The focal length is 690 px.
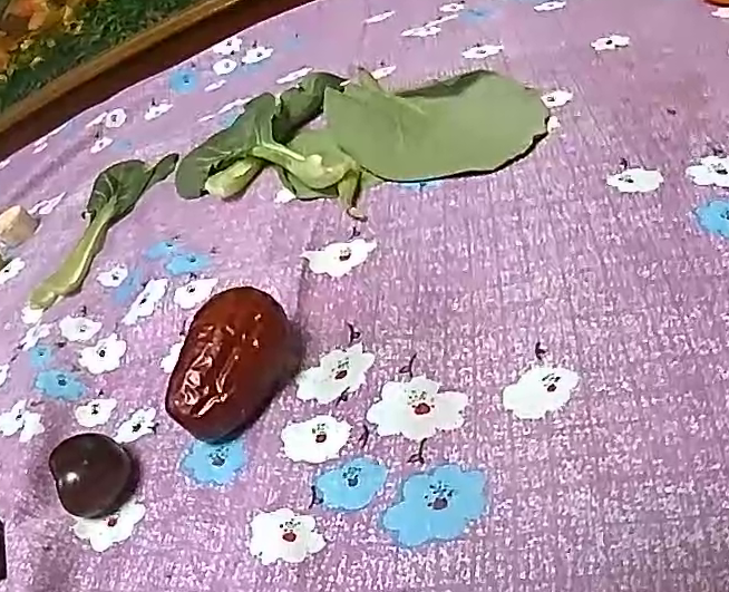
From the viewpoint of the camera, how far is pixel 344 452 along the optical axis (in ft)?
0.603

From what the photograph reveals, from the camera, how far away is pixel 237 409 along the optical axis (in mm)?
197

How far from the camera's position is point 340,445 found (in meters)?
0.186

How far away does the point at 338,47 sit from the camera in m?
0.512

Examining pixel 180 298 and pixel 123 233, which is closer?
pixel 180 298

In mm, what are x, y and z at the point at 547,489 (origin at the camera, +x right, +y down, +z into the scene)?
(44, 43, 152)

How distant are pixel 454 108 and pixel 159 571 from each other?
253 mm

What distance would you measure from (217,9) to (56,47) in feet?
1.199

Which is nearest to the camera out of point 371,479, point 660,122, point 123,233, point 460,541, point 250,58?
point 460,541

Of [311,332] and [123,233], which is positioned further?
[123,233]

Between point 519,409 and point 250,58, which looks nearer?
point 519,409

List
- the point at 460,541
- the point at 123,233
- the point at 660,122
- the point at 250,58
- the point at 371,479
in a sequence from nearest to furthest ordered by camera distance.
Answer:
the point at 460,541
the point at 371,479
the point at 660,122
the point at 123,233
the point at 250,58

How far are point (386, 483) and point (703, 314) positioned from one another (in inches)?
4.03

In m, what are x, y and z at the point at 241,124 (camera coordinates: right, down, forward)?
(-0.071, -0.108, 0.410)

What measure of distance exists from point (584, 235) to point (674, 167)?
5.6cm

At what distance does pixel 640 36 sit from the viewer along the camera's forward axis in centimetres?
35.1

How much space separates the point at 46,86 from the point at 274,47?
0.931 metres

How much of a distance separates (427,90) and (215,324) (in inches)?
8.33

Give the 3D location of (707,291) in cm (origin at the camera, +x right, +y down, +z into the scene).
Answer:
(10.1, -0.7, 18.6)

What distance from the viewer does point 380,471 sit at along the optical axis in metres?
0.173

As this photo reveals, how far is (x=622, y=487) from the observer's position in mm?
146

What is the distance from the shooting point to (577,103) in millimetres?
305

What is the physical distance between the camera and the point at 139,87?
2.104 feet
